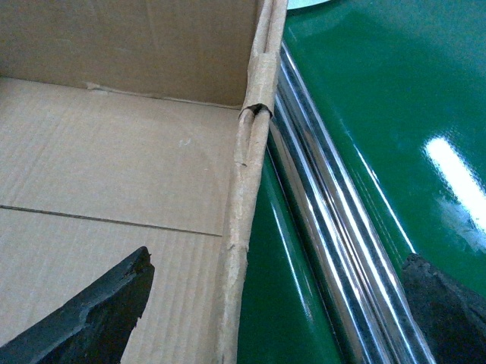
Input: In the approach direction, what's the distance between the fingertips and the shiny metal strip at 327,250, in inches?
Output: 5.4 in ahead.
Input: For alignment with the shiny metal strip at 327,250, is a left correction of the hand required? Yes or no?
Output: no
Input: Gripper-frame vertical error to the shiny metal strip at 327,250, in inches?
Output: Shift 4.7 in down.
